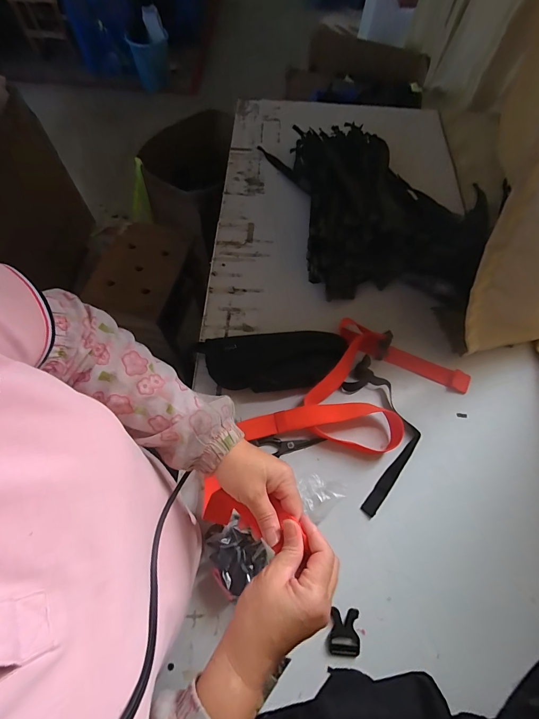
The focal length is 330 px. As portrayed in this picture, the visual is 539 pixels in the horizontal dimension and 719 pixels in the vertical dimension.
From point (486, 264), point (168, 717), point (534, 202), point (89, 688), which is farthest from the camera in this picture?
point (486, 264)

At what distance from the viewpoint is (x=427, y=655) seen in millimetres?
474

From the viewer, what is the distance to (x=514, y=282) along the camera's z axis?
1.684 ft

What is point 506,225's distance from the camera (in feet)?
1.46

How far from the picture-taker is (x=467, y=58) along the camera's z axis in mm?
1115

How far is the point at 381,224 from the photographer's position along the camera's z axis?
2.212 feet

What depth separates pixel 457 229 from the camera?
690 mm

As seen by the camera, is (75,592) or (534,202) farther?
(534,202)

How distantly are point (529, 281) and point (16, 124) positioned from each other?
172.4 centimetres

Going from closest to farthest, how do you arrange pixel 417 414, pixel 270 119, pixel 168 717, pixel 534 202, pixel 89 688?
pixel 89 688 < pixel 168 717 < pixel 534 202 < pixel 417 414 < pixel 270 119

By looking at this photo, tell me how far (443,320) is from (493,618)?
535mm

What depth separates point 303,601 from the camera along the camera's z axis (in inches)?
10.72

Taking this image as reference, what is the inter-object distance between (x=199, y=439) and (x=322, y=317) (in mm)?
450

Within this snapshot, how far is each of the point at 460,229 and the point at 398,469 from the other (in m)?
0.51

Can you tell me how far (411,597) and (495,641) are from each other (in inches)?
4.86

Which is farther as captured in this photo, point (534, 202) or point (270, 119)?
point (270, 119)

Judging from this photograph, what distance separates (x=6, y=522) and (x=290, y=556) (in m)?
0.23

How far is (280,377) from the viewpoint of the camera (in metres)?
0.61

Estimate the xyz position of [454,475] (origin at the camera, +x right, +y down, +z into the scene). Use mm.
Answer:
(333, 209, 586)

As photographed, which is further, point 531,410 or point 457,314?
point 457,314

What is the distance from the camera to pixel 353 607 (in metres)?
0.50

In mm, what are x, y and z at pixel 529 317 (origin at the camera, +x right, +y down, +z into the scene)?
(463, -74, 579)

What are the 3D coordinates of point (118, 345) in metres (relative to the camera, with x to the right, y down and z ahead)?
(-0.154, -0.014, 0.331)
